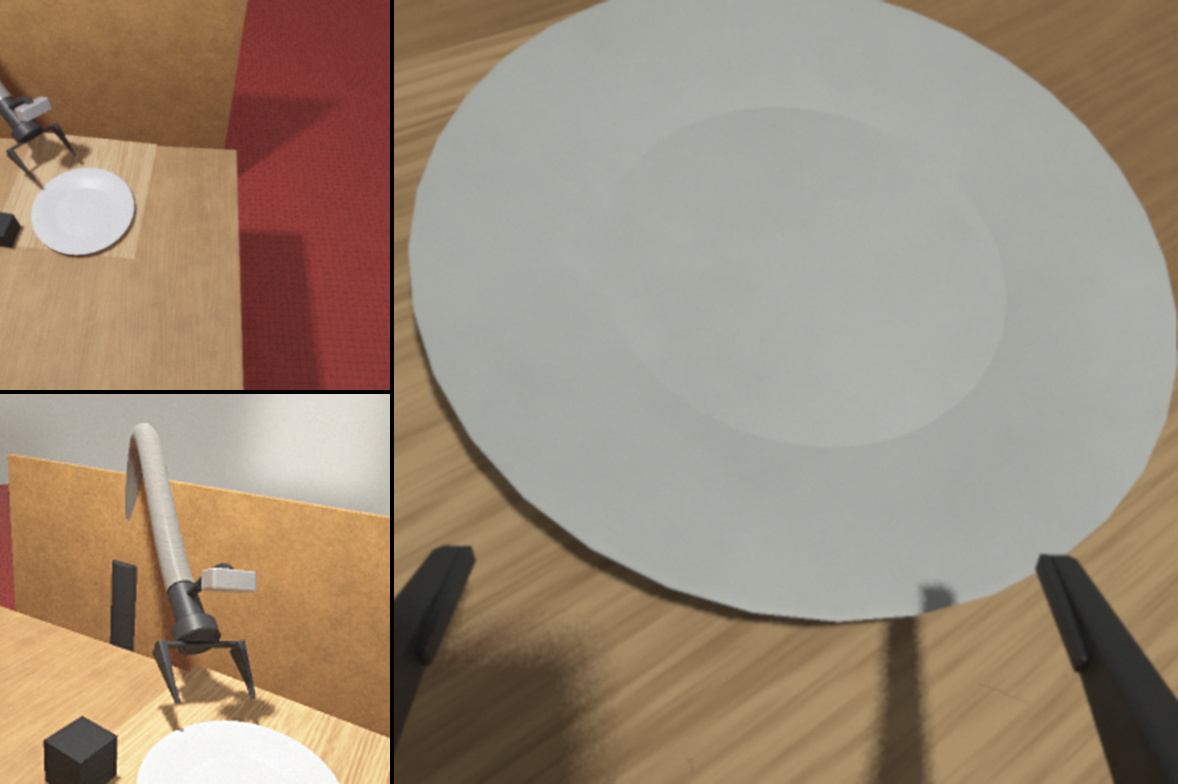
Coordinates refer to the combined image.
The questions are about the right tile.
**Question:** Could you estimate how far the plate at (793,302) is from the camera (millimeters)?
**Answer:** Roughly 206 millimeters from the viewpoint.

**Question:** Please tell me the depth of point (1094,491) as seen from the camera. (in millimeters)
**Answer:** That's 181 millimeters.

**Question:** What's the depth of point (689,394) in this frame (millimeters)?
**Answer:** About 188 millimeters from the camera.

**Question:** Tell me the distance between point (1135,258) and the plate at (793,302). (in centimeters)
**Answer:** It's about 10.6 centimeters.

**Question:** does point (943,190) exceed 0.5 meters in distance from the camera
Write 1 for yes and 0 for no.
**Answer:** 0

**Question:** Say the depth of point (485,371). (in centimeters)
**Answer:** I'd estimate 16.9 centimeters.

